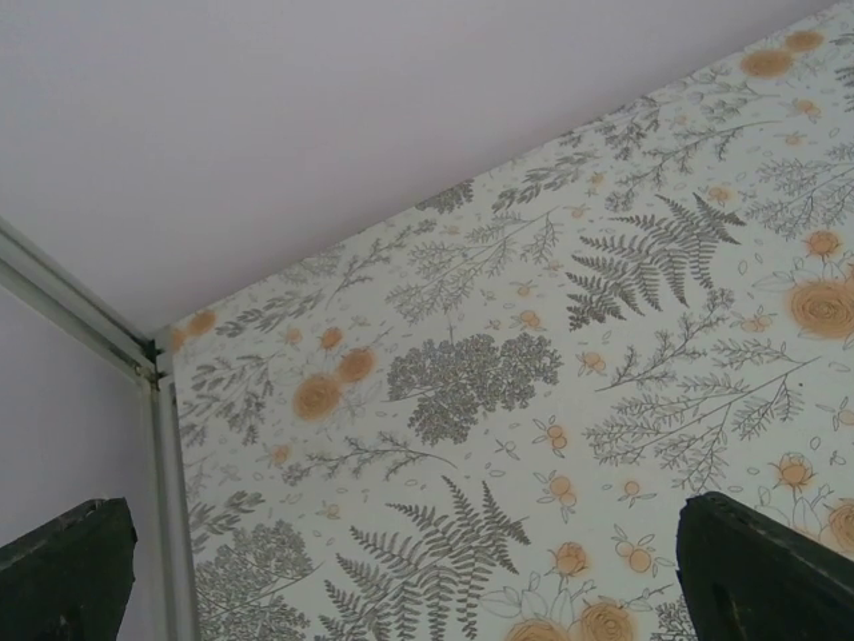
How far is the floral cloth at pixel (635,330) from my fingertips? 36.1 cm
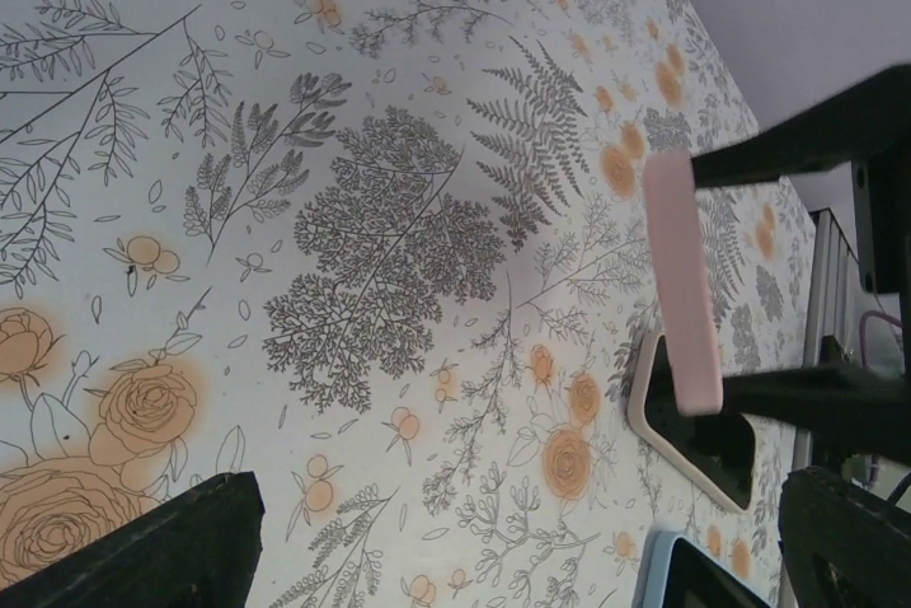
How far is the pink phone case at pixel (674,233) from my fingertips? 8.6 cm
